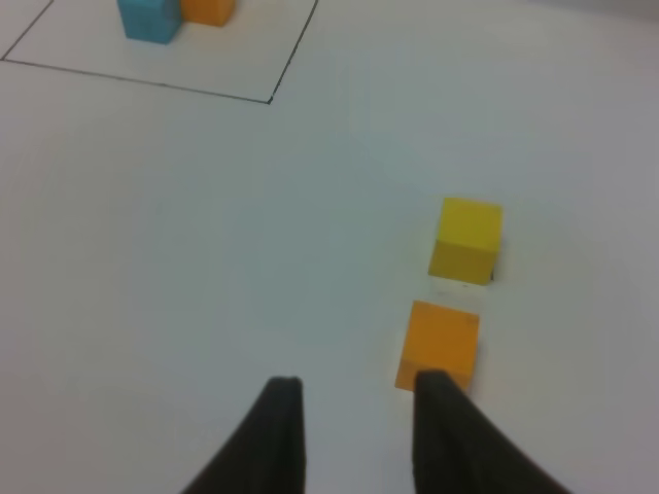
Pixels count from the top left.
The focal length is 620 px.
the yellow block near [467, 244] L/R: right
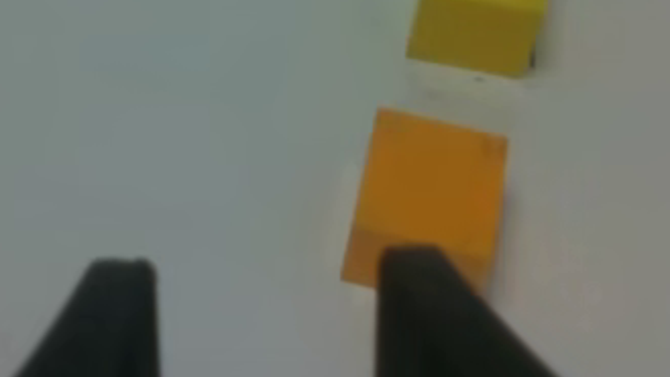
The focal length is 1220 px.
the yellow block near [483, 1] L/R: right
